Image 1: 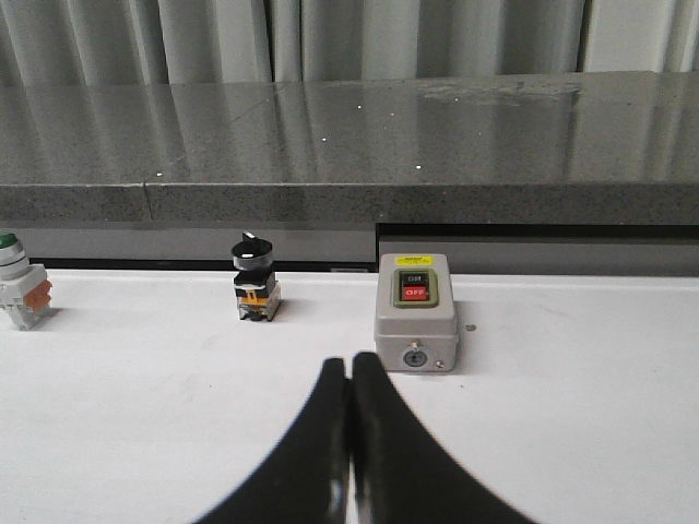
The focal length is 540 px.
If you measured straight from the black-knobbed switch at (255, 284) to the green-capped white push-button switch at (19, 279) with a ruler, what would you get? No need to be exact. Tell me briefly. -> Around 20 cm, point to point.
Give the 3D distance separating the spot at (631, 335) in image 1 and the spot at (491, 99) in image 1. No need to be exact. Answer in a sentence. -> My estimate is 50 cm.
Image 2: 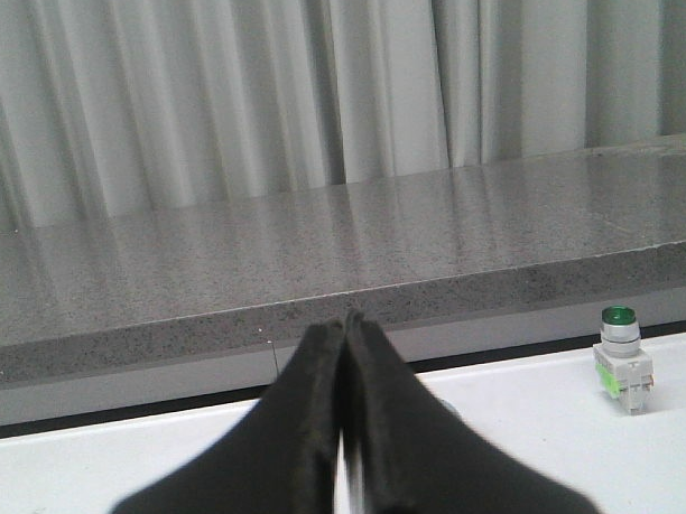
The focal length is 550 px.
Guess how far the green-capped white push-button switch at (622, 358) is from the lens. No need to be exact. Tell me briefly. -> 44 cm, roughly.
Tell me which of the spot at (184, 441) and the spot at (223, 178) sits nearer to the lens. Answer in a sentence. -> The nearer one is the spot at (184, 441).
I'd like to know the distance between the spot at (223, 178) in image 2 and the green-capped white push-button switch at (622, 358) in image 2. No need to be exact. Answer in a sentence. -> I get 91 cm.
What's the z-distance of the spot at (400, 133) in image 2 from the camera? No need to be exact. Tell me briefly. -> 112 cm, roughly.
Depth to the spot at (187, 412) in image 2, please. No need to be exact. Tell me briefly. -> 55 cm, roughly.
